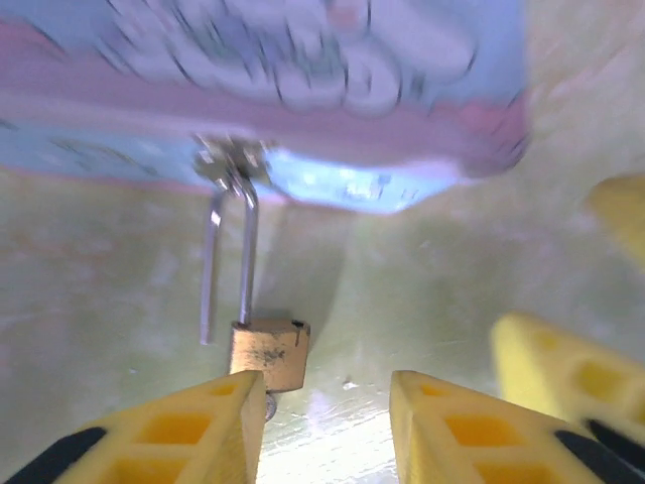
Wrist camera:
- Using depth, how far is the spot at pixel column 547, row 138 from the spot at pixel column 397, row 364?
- ~15.4 centimetres
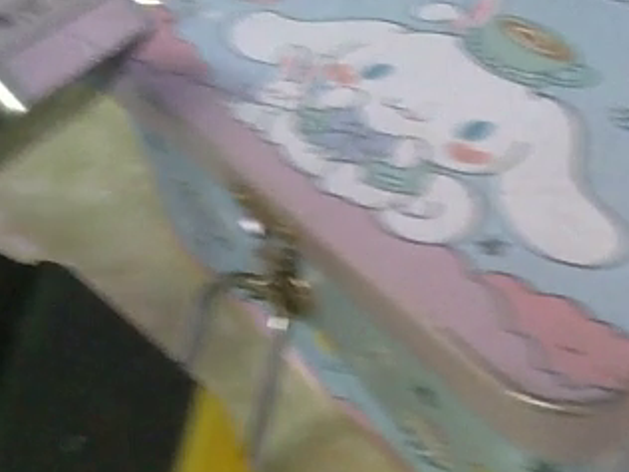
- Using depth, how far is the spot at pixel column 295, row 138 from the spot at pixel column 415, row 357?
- ~6.1 centimetres
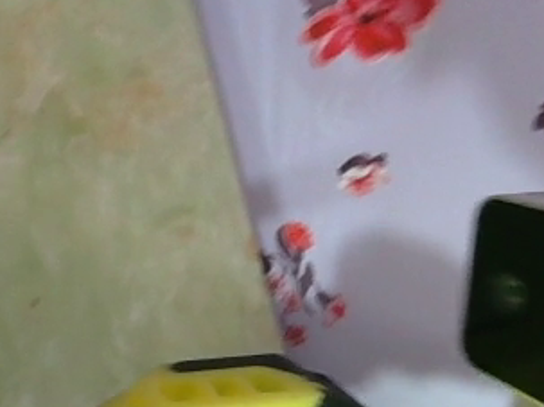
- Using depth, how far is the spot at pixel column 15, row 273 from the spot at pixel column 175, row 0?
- ~35.9 centimetres
